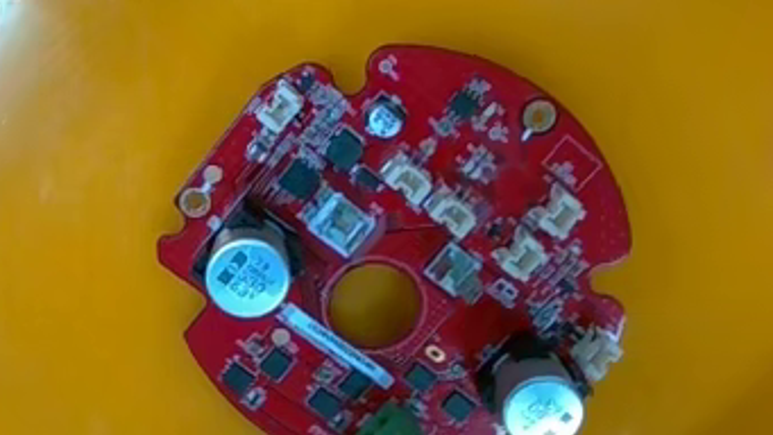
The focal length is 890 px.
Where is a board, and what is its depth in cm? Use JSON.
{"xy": [397, 257], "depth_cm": 17.9}
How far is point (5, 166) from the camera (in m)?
0.18
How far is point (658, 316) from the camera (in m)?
0.20
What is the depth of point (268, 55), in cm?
18.0
